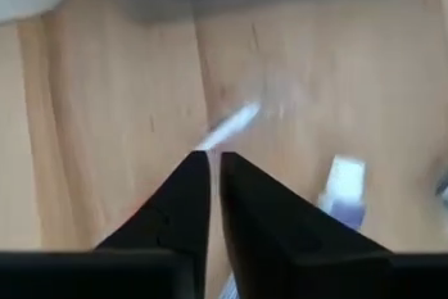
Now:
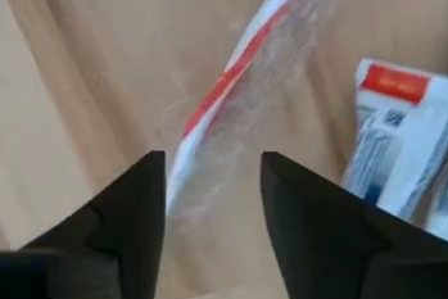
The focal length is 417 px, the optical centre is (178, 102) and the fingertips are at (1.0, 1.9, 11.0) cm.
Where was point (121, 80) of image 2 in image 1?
[91, 171]
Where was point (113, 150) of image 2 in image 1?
[69, 221]
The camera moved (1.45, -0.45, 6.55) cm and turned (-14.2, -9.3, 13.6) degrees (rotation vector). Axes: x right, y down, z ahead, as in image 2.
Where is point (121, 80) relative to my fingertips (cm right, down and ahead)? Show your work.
Same point in image 1: (91, 171)
Lens distortion: small
Without the rotation = (91, 171) rotated by (14.2, 9.3, -13.6) degrees = (166, 77)
Disparity in x = 166 − 121 = 45 px
Pixels from centre = 166 − 178 = -12 px
Depth = (focal length × move right − pixels from centre × move ahead) ÷ disparity = (417 × 1.45 − (-12) × 6.55) ÷ 45 = (604.65 − (-78.6)) ÷ 45 = 683.25 ÷ 45 = 15.2 cm
Right of the camera = (x − centre x) × depth ÷ focal length = (121 − 178) × 15.2 ÷ 417 = -2.1 cm
Down from the camera = (y − centre y) × depth ÷ focal length = (80 − 102) × 15.2 ÷ 417 = -0.8 cm
Offset = (right, down, depth) − fingertips = (-2.1, -0.8, 15.2) − (1.0, 1.9, 11.0) = (-3.1, -2.7, 4.2) cm
Between the fingers? no
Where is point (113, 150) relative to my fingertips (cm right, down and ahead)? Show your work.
Same point in image 1: (69, 221)
Lens distortion: small
Without the rotation = (69, 221) rotated by (14.2, 9.3, -13.6) degrees = (159, 127)
Disparity in x = 159 − 113 = 46 px
Pixels from centre = 159 − 178 = -19 px
Depth = (focal length × move right − pixels from centre × move ahead) ÷ disparity = (417 × 1.45 − (-19) × 6.55) ÷ 46 = (604.65 − (-124.45)) ÷ 46 = 729.1 ÷ 46 = 15.8 cm
Right of the camera = (x − centre x) × depth ÷ focal length = (113 − 178) × 15.8 ÷ 417 = -2.5 cm
Down from the camera = (y − centre y) × depth ÷ focal length = (150 − 102) × 15.8 ÷ 417 = 1.8 cm
Offset = (right, down, depth) − fingertips = (-2.5, 1.8, 15.8) − (1.0, 1.9, 11.0) = (-3.5, -0.1, 4.8) cm
Between the fingers? no
